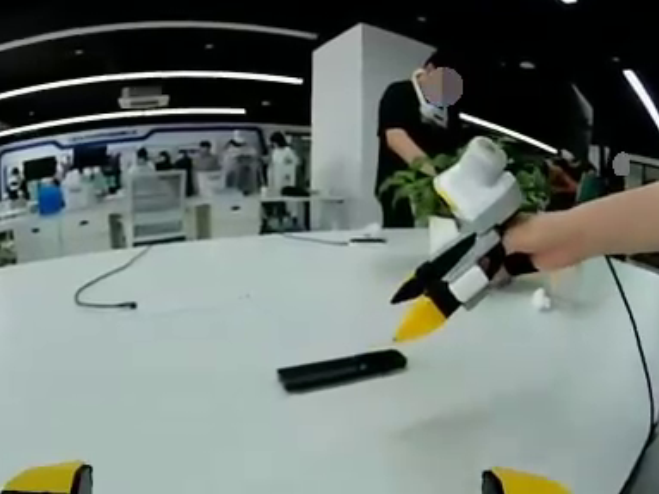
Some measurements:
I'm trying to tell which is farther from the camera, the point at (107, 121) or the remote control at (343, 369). the point at (107, 121)
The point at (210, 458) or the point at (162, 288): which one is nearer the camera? the point at (210, 458)
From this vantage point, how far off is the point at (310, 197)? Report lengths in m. around 3.16 m
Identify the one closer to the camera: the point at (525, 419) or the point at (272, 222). the point at (525, 419)
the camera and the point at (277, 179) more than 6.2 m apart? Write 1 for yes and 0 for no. 0
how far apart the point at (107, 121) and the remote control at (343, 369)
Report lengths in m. around 5.57 m
